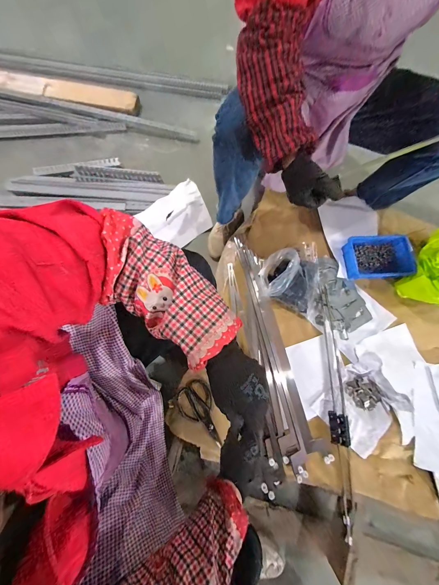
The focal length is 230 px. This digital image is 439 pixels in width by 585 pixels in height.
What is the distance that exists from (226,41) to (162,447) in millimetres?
1692

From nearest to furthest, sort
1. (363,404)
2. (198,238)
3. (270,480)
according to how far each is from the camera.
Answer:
(270,480), (363,404), (198,238)

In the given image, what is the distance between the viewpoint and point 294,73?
1.272 feet

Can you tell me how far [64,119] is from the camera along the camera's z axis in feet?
2.913

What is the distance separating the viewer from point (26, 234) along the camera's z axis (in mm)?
199

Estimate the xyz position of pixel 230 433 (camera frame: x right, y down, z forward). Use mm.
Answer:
(22, 286, 464)

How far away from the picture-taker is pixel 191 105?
0.962 m

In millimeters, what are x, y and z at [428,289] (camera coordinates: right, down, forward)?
(602, -9, 655)

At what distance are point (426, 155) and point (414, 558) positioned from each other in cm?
113.6

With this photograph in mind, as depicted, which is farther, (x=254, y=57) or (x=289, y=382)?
(x=289, y=382)

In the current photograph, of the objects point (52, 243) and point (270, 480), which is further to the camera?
point (270, 480)

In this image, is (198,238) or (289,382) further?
(198,238)

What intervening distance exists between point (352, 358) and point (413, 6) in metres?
0.752

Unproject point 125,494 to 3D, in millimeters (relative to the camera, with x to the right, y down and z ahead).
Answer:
(-166, 358, 404)

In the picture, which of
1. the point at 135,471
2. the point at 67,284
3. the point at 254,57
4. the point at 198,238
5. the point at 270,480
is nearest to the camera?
the point at 67,284

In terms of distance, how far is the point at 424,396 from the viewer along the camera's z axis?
671 mm

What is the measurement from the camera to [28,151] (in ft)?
3.020

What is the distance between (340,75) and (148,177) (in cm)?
66.6

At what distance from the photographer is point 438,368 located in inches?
26.87

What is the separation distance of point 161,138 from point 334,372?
42.86 inches

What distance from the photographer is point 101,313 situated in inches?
15.10

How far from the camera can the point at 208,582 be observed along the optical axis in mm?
290

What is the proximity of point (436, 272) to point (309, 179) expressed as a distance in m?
0.591
